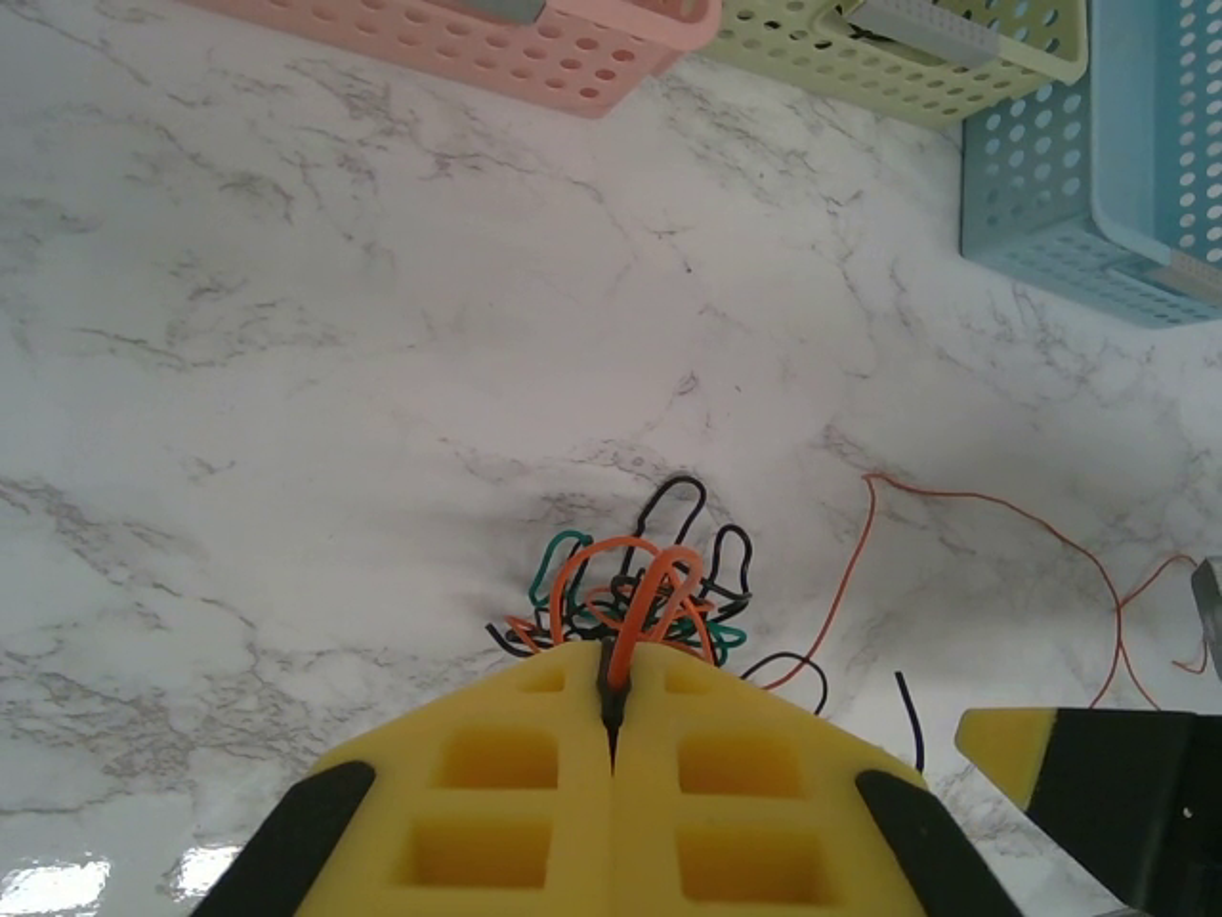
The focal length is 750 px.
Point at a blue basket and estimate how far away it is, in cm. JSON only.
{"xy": [1093, 180], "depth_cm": 35.3}
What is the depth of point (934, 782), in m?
0.39
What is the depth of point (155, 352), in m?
0.25
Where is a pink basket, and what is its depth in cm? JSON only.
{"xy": [583, 56], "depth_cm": 27.5}
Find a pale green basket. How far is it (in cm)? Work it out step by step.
Location: (804, 42)
Endpoints: (730, 63), (1085, 63)
Apparent size = 1085 - 730 = 355 px
Real size ≈ 16.9 cm
Depth = focal length · real size / apparent size = 750 · 16.9 / 355 = 35.7 cm
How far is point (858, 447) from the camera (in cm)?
38.3
